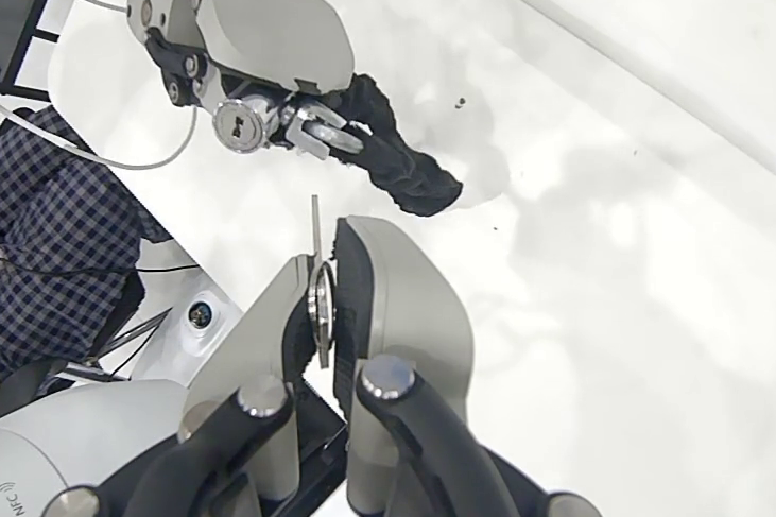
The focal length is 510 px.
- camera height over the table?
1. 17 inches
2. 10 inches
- 1
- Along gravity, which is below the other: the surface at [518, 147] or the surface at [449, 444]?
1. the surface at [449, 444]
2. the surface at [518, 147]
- 2
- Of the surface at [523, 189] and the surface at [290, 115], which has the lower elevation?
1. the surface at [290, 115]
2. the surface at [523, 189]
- 2
